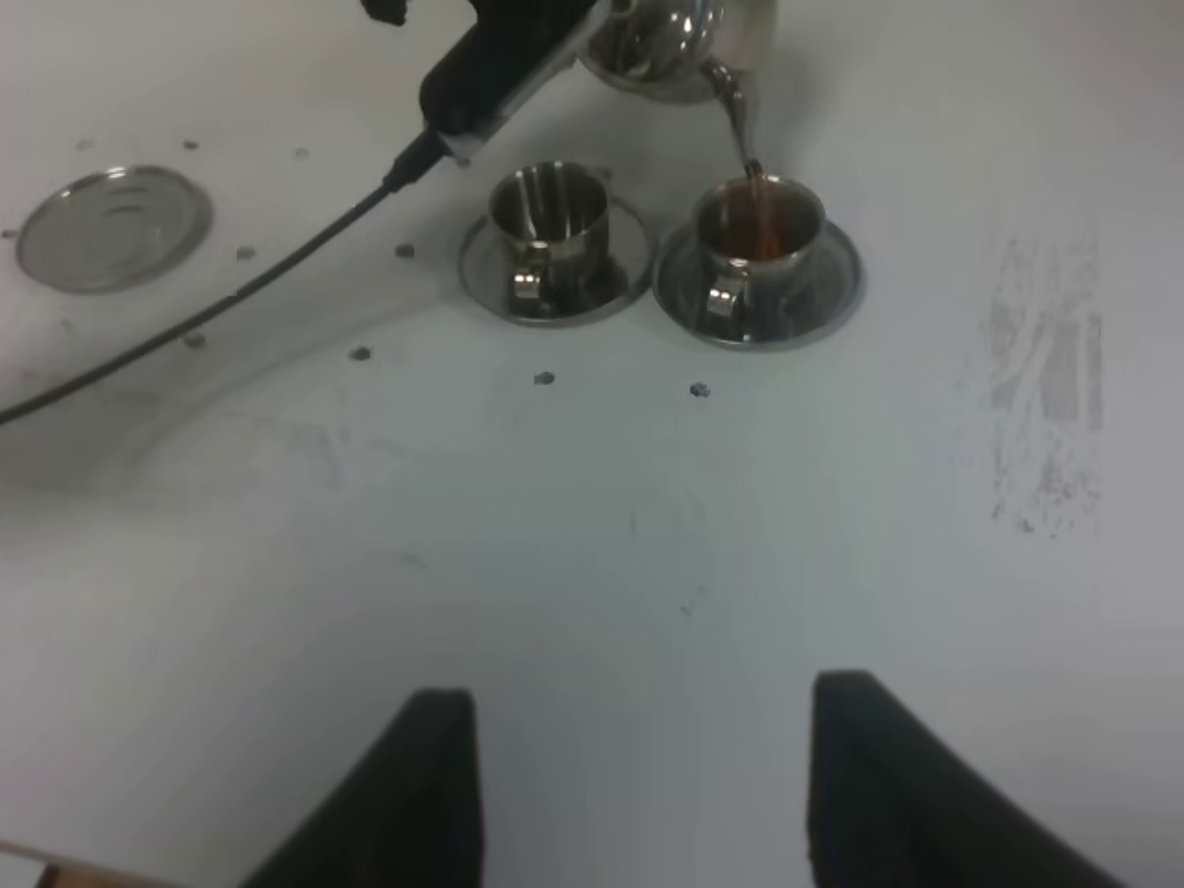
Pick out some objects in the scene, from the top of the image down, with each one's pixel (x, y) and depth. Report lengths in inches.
metal cup: [552, 221], 20.9 in
metal saucer: [113, 228], 23.0 in
metal cup: [757, 241], 20.0 in
metal saucer: [483, 261], 21.0 in
metal saucer: [681, 282], 20.1 in

